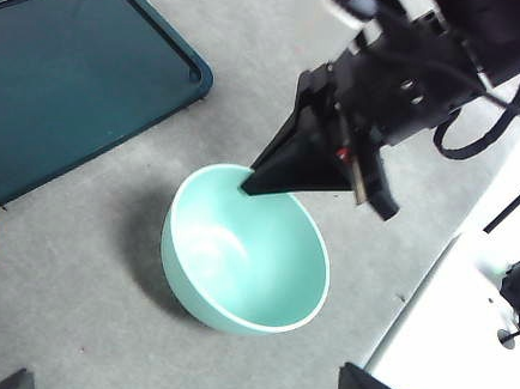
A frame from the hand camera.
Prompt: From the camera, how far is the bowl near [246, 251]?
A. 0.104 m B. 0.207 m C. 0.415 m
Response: C

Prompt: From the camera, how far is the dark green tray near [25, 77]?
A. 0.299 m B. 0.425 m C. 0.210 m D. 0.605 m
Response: B

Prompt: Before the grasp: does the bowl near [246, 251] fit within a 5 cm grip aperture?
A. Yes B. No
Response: B

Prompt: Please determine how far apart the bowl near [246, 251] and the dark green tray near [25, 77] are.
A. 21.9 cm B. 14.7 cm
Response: A

